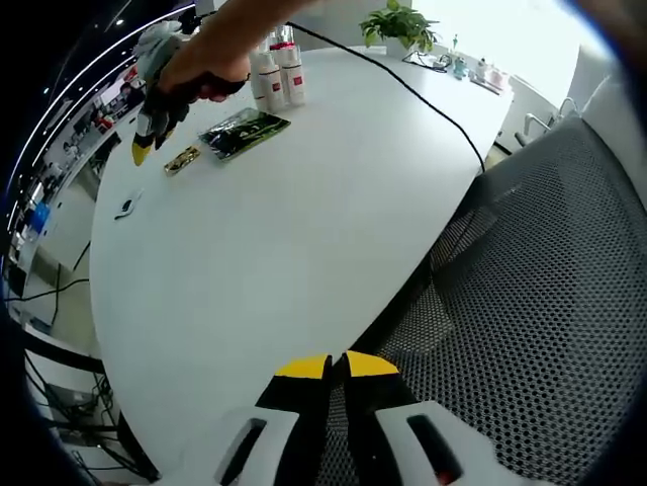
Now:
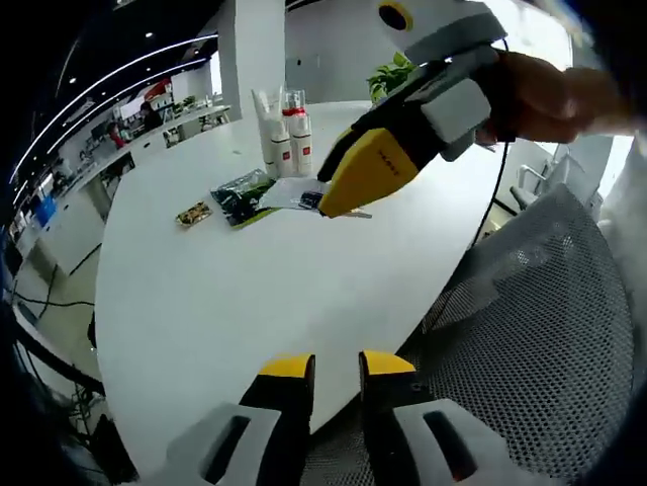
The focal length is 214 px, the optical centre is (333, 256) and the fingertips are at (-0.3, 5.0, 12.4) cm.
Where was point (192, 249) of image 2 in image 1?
[182, 191]
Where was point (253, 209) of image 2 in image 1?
[244, 140]
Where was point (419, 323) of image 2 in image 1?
[424, 257]
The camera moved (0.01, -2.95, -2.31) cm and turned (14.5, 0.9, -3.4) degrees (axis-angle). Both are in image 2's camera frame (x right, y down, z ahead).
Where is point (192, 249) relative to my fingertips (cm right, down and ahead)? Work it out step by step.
Match in image 1: (182, 191)
Lens distortion: too large to triangulate
Depth by eye ~ 25.5 cm
Right of the camera ~ -20.0 cm
Down from the camera ~ -0.9 cm
Offset = (right, down, depth) - fingertips = (-20.0, -0.9, 25.5) - (-0.3, 5.0, 12.4) = (-19.7, -5.9, 13.1) cm
Would closing now pinch that exact spot? no
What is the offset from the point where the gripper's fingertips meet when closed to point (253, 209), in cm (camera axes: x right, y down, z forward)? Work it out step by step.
Match in image 1: (244, 140)
Lens distortion: too large to triangulate
Depth by eye ~ 30.9 cm
Right of the camera ~ -12.5 cm
Down from the camera ~ -7.3 cm
Offset = (right, down, depth) - fingertips = (-12.5, -7.3, 30.9) - (-0.3, 5.0, 12.4) = (-12.2, -12.3, 18.5) cm
Would closing now pinch that exact spot? no
